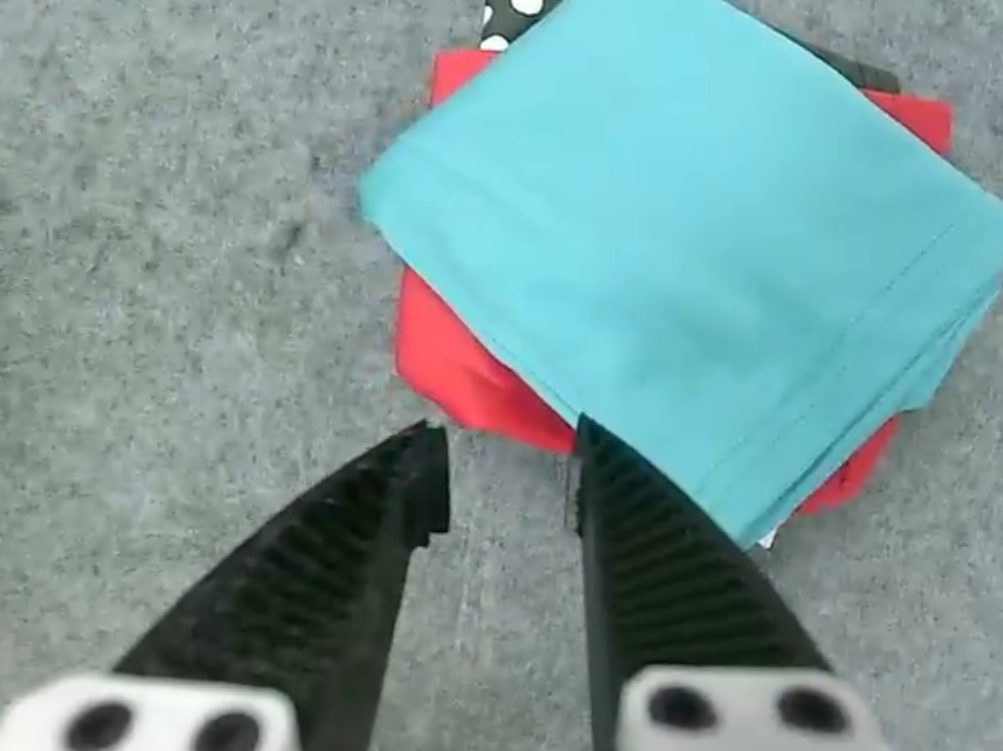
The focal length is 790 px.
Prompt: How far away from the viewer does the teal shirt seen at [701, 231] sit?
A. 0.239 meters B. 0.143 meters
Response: A

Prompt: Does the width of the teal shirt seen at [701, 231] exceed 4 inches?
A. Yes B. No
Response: A

